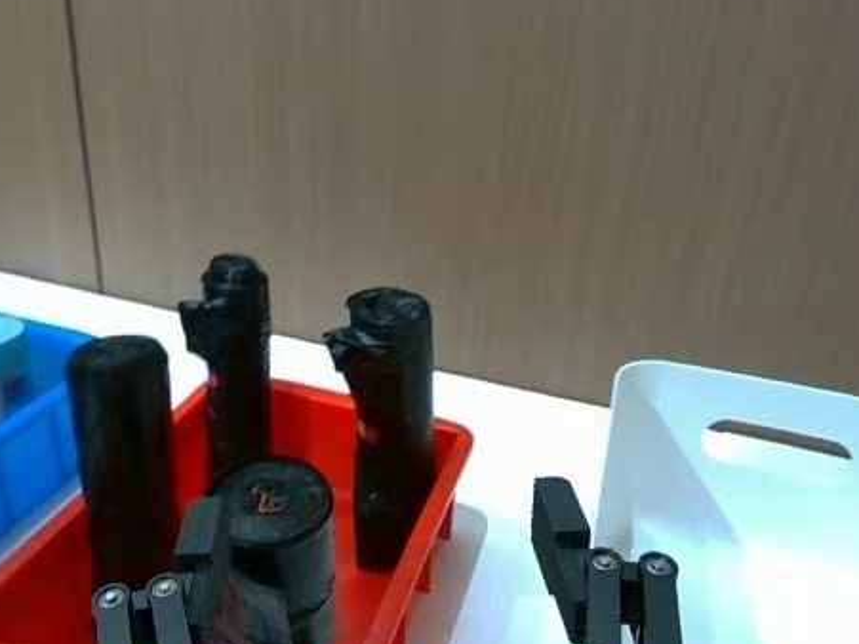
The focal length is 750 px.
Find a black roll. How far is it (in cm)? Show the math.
Location: (119, 378)
Opposite edges: (81, 466), (172, 457)
Size in the image = sqrt((172 - 81)^2 + (466 - 457)^2) = 91 px
Actual size ≈ 4.0 cm
Distance = focal length * actual size / size in the image = 750 * 4.0 / 91 = 33.0 cm
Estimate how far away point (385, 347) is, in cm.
38.0
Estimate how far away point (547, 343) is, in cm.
61.3
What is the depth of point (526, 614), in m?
0.415
